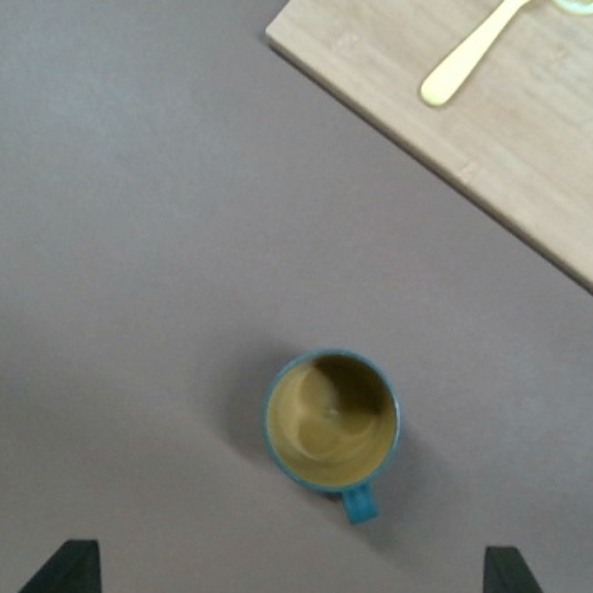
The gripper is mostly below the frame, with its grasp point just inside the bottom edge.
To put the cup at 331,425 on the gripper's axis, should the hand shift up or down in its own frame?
down
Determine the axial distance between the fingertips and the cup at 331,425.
about 31.1 centimetres
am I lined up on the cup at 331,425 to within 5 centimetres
yes
